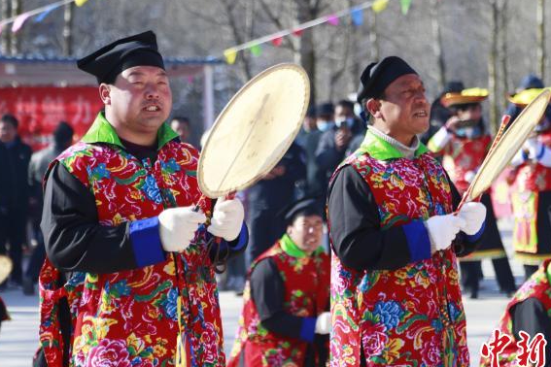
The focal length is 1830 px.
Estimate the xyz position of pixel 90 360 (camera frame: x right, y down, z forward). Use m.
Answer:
(-0.57, 0.54, 5.61)

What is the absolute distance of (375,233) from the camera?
20.4 feet

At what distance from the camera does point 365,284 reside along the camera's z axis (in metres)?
6.42

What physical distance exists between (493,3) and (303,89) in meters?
29.9

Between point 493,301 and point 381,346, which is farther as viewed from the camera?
point 493,301

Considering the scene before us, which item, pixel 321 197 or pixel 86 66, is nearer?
pixel 86 66

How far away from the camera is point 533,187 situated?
14.8 meters

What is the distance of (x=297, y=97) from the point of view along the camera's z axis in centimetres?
563

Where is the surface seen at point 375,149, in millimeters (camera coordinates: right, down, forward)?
(361, -124, 6609)

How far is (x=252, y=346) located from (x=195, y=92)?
41573 millimetres

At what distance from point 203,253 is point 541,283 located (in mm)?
3071

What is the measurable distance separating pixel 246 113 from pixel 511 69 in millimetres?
62322

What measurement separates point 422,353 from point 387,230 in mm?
455

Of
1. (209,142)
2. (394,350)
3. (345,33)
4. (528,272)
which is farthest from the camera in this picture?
(345,33)

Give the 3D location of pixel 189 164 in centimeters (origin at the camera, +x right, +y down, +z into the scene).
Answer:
(-28, -6, 606)

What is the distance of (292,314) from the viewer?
9265mm

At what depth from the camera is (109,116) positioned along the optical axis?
5.93 metres

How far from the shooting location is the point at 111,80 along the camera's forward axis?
5.89 meters

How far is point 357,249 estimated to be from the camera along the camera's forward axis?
6.23 m

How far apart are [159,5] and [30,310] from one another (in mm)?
45508

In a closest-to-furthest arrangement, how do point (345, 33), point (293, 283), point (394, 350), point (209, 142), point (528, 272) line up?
1. point (209, 142)
2. point (394, 350)
3. point (293, 283)
4. point (528, 272)
5. point (345, 33)

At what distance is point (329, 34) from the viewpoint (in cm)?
5235
